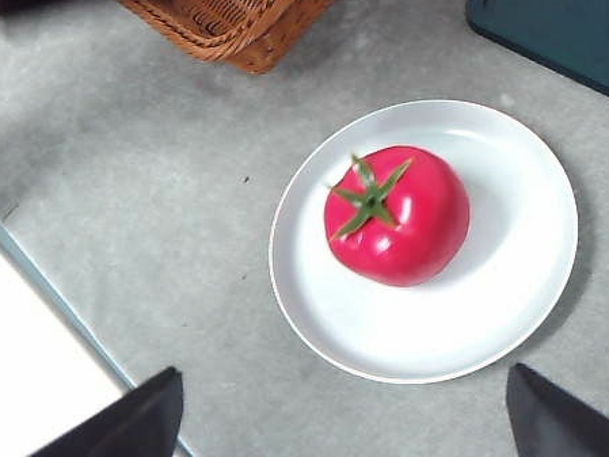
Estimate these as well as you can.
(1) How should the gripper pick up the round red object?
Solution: Gently, around its sides
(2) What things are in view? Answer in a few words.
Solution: A tomato, white plate, wicker basket, and dark green object
(3) Given point (475, 178) and the tomato at (396, 213), return the one farther from the camera.
Solution: point (475, 178)
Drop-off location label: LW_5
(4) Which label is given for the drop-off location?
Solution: The drop-off location label is LW_5.
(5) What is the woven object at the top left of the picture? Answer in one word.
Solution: Basket
